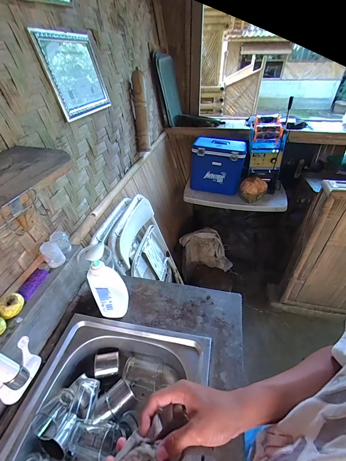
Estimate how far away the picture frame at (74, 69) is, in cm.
88.2
